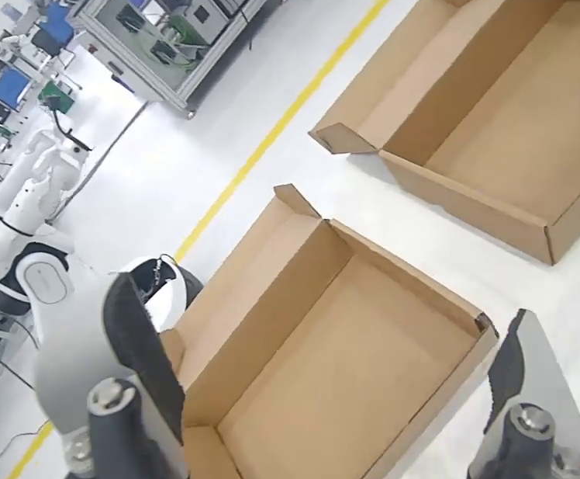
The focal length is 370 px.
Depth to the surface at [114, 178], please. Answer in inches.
Depth: 133.2 inches.
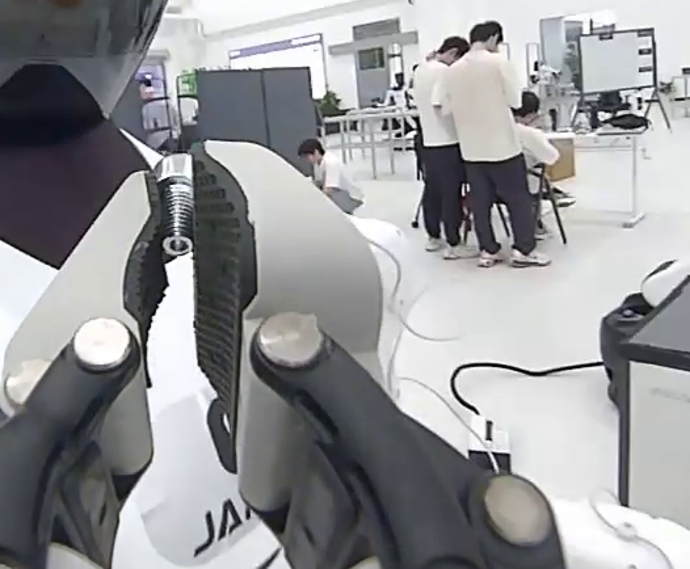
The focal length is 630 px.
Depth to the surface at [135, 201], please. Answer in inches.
Depth: 4.5 inches.
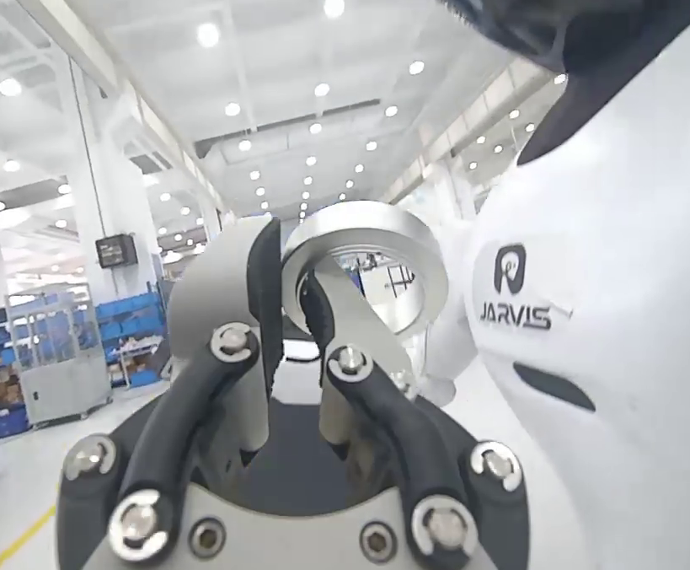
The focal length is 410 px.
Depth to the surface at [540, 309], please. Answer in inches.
Depth: 9.2 inches.
